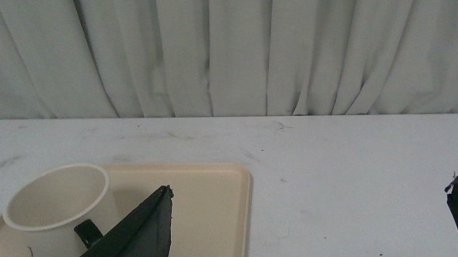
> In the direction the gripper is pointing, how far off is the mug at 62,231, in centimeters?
13.7 cm from the fingertips.
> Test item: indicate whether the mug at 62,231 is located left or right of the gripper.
Pretty sure it's left.
